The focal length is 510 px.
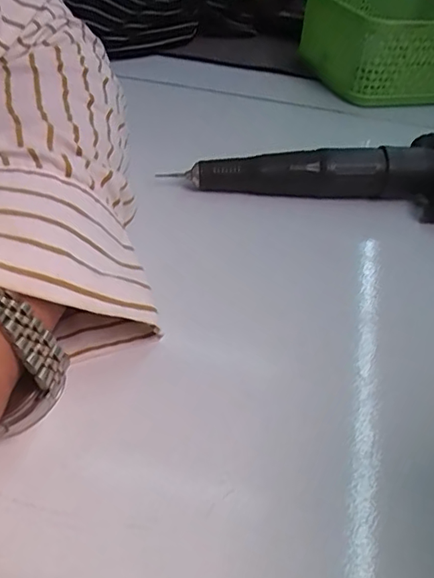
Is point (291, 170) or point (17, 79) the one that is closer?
point (17, 79)

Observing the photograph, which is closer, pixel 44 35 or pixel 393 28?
pixel 44 35

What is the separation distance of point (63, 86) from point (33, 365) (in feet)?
0.444

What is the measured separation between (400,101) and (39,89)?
13.00 inches

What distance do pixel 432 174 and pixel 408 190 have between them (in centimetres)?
1.6

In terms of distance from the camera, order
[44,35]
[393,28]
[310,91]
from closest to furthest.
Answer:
[44,35] → [393,28] → [310,91]

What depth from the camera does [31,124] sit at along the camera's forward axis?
0.204m

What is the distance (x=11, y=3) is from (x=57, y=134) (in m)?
0.075

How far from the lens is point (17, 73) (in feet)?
0.752

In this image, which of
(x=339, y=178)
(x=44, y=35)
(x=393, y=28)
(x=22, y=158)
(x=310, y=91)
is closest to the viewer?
(x=22, y=158)

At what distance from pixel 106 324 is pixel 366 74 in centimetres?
33.3

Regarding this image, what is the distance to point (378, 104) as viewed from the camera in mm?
446

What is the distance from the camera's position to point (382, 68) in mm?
433

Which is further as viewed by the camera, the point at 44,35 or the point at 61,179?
the point at 44,35

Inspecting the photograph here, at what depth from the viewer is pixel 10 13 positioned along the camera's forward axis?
234 millimetres

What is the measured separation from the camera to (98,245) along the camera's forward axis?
194 millimetres

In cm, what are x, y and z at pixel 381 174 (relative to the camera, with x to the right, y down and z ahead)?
(9.8, -6.8, 30.9)

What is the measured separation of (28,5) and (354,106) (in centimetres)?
28.9

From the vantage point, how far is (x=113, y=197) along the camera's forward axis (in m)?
0.222

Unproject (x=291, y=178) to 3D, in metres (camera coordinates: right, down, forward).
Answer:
(0.043, -0.063, 0.300)

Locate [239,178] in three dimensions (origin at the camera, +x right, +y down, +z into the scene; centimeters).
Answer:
(1.3, -6.3, 30.0)

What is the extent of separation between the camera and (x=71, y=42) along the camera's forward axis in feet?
0.845

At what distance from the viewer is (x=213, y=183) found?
302 millimetres
